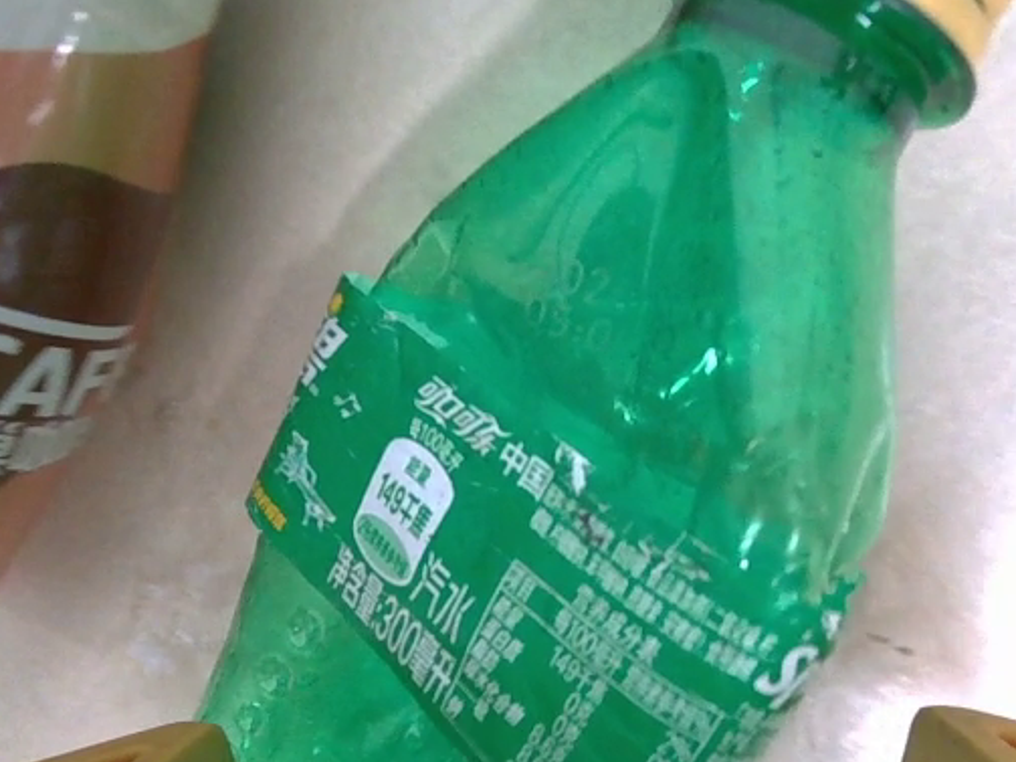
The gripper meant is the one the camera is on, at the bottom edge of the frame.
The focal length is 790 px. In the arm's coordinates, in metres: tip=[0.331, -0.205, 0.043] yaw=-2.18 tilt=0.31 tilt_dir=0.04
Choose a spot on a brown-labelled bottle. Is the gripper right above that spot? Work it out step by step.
Brown-labelled bottle: pixel (19, 385)
Going straight down, the gripper lands at: (562, 747)
Error right in the picture: about -0.060 m
Error up in the picture: about 0.042 m
Picture right, in the arm's axes = (cos(yaw), sin(yaw)) = (cos(-2.18), sin(-2.18)) = (-0.572, -0.820)
Picture up, in the arm's axes = (-sin(yaw), cos(yaw)) = (0.820, -0.572)
Move = error right * picture right + error up * picture up = -0.060 * (-0.572, -0.820) + 0.042 * (0.820, -0.572) = (0.069, 0.025) m
New position = tip + move = (0.331, -0.205) + (0.069, 0.025) = (0.400, -0.180) m
Distance to move = sqrt(0.069^2 + 0.025^2) = 0.073 m
Lined up (within 0.02 m)? 0.073 >= 0.02, so no
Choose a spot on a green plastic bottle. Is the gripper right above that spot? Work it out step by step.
Green plastic bottle: pixel (584, 486)
Going straight down, the gripper lands at: (562, 747)
Error right in the picture: about 0.004 m
Error up in the picture: about 0.036 m
Picture right, in the arm's axes = (cos(yaw), sin(yaw)) = (cos(-2.18), sin(-2.18)) = (-0.572, -0.820)
Picture up, in the arm's axes = (-sin(yaw), cos(yaw)) = (0.820, -0.572)
Move = error right * picture right + error up * picture up = 0.004 * (-0.572, -0.820) + 0.036 * (0.820, -0.572) = (0.027, -0.024) m
New position = tip + move = (0.331, -0.205) + (0.027, -0.024) = (0.358, -0.229) m
Distance to move = sqrt(0.027^2 + (-0.024)^2) = 0.036 m
Lined up (within 0.02 m)? 0.036 >= 0.02, so no
